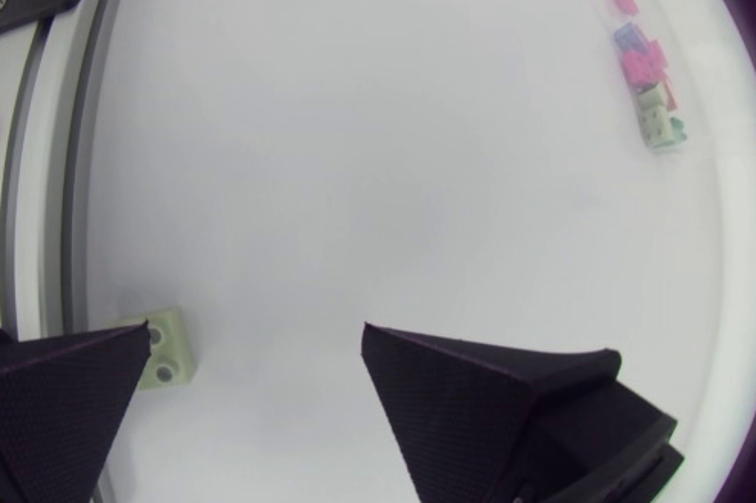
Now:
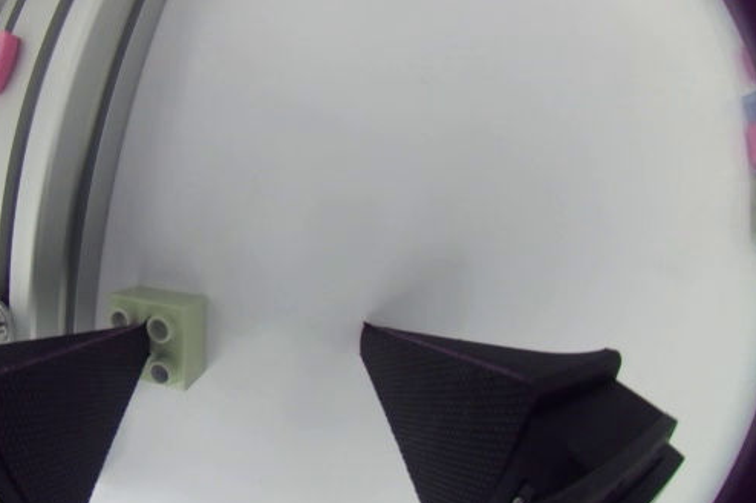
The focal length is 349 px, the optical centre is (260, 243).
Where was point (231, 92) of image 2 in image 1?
[176, 139]
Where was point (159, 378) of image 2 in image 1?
[163, 378]
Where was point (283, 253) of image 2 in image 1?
[242, 256]
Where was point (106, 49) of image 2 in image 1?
[70, 114]
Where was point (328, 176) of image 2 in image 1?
[264, 190]
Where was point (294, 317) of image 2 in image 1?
[263, 305]
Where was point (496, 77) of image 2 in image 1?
[379, 87]
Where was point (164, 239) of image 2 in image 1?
[141, 268]
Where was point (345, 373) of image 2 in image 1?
[315, 341]
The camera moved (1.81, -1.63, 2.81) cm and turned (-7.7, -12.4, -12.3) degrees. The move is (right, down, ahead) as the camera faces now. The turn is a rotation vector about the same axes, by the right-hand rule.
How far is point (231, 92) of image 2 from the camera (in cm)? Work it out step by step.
In image 1: (176, 139)
Lens distortion: too large to triangulate
Depth by eye: about 12.3 cm
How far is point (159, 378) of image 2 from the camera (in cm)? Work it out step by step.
In image 1: (163, 378)
Lens distortion: too large to triangulate
Depth by eye: about 11.3 cm
